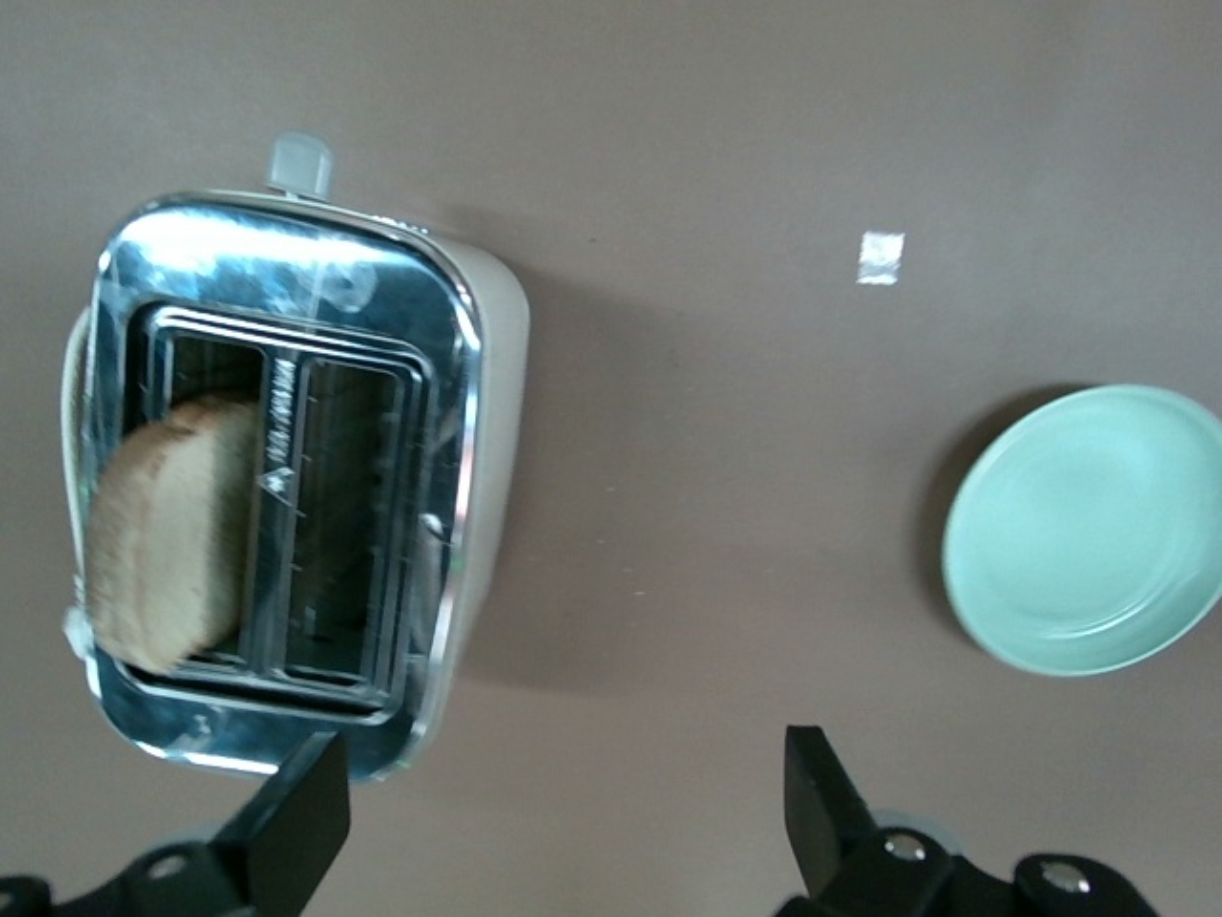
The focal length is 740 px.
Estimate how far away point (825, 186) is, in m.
0.444
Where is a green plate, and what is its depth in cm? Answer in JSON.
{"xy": [1083, 524], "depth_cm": 49.3}
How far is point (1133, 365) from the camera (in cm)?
47.4
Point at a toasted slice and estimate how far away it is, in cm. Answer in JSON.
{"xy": [167, 530], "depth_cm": 27.0}
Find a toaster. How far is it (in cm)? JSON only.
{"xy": [367, 335], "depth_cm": 27.8}
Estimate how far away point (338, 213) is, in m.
0.271
